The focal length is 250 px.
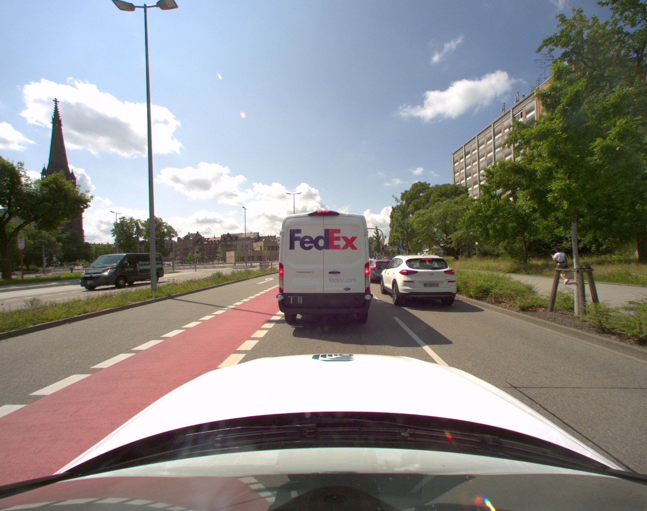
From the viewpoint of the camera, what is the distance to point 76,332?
17.9 feet

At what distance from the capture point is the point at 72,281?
807 inches

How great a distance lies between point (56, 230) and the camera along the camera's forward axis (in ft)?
80.1

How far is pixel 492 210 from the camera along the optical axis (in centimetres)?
1617

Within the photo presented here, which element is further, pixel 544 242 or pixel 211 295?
pixel 544 242

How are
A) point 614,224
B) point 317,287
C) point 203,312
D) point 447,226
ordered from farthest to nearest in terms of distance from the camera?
point 447,226
point 614,224
point 203,312
point 317,287

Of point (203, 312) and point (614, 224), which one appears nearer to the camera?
point (203, 312)

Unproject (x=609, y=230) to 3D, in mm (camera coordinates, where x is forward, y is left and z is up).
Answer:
(13213, -15359, 1347)

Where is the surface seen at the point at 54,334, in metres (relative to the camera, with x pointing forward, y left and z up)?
(5.46, 5.68, -1.66)

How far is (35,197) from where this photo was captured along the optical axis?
74.3 ft

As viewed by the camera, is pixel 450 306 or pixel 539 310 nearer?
pixel 539 310

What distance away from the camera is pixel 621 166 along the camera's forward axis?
17.1ft

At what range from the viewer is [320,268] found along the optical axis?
519cm

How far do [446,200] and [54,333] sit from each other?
34.9 metres

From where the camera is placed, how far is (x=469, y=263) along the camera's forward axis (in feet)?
74.7

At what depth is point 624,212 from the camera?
1212 centimetres

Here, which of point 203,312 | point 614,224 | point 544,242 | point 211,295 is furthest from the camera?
point 544,242

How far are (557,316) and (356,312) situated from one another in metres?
4.72

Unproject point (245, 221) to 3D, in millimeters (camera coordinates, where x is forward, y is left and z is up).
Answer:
(53751, 16449, 7077)

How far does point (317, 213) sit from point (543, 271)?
15.9 metres

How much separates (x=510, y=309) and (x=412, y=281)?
2599mm

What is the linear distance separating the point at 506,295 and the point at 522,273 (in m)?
9.57

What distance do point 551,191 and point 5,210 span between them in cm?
3762
